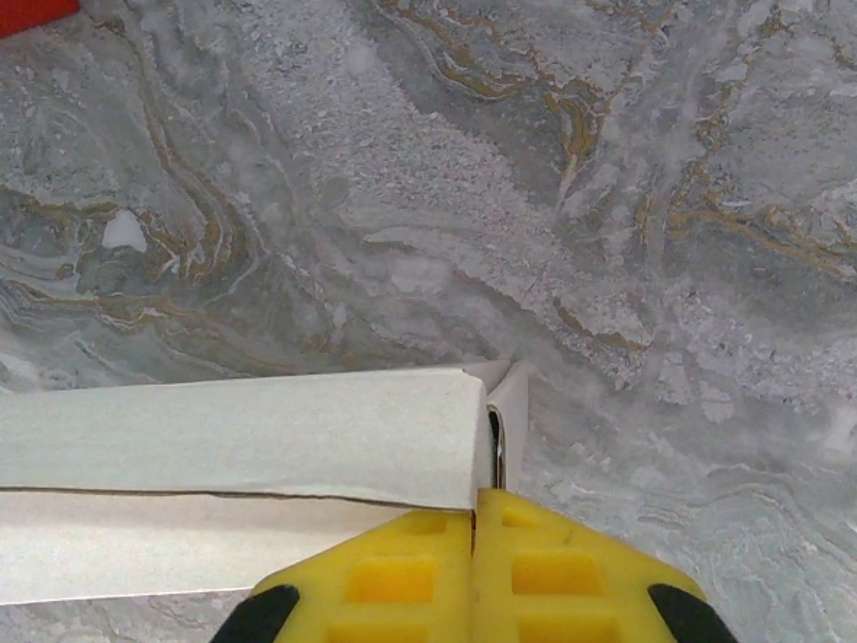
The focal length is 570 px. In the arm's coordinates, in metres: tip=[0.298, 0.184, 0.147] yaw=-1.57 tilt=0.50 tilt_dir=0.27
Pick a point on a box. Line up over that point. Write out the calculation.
Box: at (234, 433)
Where the gripper would land: (519, 414)
Gap right in the image ≈ -0.041 m
Gap up in the image ≈ 0.015 m (as if seen from straight overhead; perspective puts the point's pixel below the landing spot)
Image right, in the arm's axes = (cos(yaw), sin(yaw)) = (cos(-1.57), sin(-1.57)) = (0.001, -1.000)
Image up, in the arm's axes = (-sin(yaw), cos(yaw)) = (1.000, 0.001)
Move = gap right * image right + gap up * image up = -0.041 * (0.001, -1.000) + 0.015 * (1.000, 0.001) = (0.015, 0.041) m
Goal = tip + move = (0.298, 0.184) + (0.015, 0.041) = (0.313, 0.225) m
Length of the move = sqrt(0.015^2 + 0.041^2) = 0.044 m
Already lined up (within 0.02 m)? 0.044 >= 0.02, so no
